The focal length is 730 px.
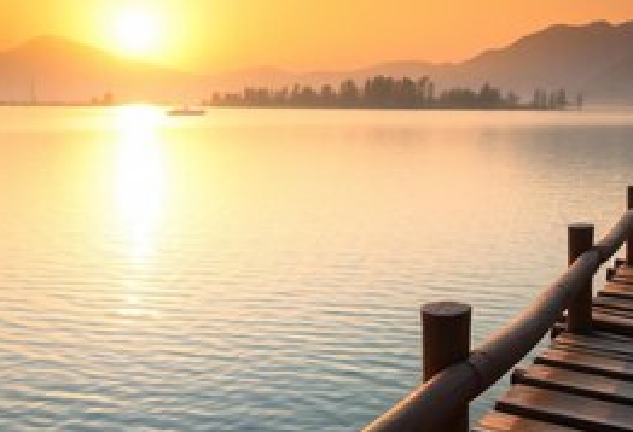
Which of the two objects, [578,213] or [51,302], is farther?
[578,213]

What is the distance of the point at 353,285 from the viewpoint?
19.3 m

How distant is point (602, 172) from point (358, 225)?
2908 cm

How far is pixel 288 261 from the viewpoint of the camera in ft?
75.3

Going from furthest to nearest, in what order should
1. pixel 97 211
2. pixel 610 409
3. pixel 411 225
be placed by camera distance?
pixel 97 211, pixel 411 225, pixel 610 409

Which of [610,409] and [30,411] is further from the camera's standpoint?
[30,411]

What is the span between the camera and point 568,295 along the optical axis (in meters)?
5.09

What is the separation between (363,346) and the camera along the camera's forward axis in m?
14.2

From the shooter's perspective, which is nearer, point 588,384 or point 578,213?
point 588,384

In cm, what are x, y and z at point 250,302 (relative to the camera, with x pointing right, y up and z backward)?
(-145, -209, -1825)

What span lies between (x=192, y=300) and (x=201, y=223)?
1318 cm

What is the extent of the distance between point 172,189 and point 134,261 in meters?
22.6

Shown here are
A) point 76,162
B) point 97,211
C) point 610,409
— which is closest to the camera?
point 610,409

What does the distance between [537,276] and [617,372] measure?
48.0 ft

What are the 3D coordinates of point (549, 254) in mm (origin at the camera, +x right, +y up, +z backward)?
(7541, -1270, -22514)

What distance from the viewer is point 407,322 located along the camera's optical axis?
15832 mm

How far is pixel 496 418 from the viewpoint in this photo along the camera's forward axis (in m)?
4.73

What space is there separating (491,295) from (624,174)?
36.5 m

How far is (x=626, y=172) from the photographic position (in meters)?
50.9

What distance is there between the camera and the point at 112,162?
70.8m

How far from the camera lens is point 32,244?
27.4m

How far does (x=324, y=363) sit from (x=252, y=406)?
2.07 m

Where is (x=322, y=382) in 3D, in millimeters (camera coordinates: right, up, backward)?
(174, -2771, -12361)
